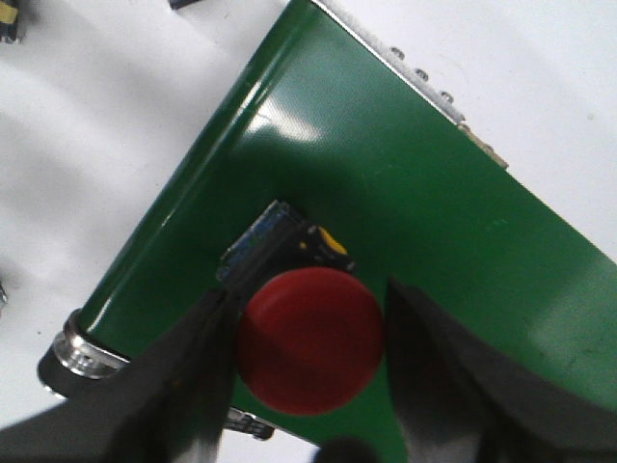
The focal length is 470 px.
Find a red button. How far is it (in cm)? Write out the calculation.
Position in the image: (309, 349)
Opposite edges: (309, 267), (309, 414)
Size in pixels = 414 − 267 = 147 px
Physical size ≈ 3.7 cm
Depth = focal length × physical size ÷ size in pixels = 470 × 3.7 ÷ 147 = 11.8 cm
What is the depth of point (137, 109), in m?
0.226
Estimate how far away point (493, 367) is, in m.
0.081
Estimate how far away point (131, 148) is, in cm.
23.1
